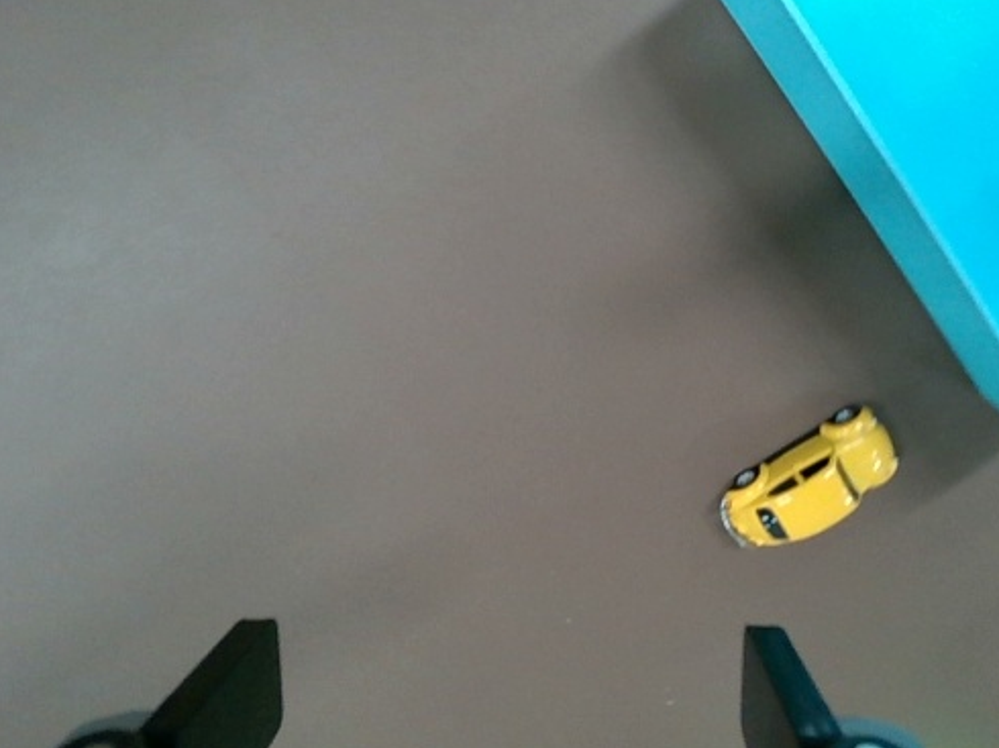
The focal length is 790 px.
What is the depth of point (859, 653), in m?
0.527
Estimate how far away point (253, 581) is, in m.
0.472
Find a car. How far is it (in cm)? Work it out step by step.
Position in the image: (808, 486)
Edge pixels: (731, 534), (888, 435)
Apparent size = √((888 - 731)² + (534 - 435)²) = 186 px
Physical size ≈ 10.9 cm
Distance from the camera = focal length · physical size / apparent size = 790 · 10.9 / 186 = 46.3 cm
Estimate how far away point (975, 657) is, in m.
0.537
